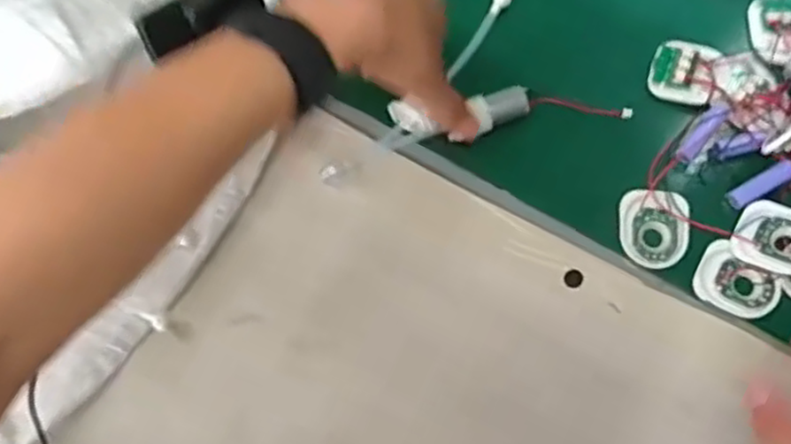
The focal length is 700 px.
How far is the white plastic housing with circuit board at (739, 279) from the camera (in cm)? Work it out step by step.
Opposite edges: (701, 258), (772, 311)
True span ≈ 6.3 cm
Span in the image = √((772 − 701)² + (311 − 258)²) = 89 px
Depth = focal length × true span ÷ span in the image = 700 × 6.3 ÷ 89 = 49.6 cm
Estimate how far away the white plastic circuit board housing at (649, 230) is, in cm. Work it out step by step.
Opposite edges: (653, 189), (653, 271)
True span ≈ 5.9 cm
Span in the image = 271 − 189 = 82 px
Depth = focal length × true span ÷ span in the image = 700 × 5.9 ÷ 82 = 50.4 cm
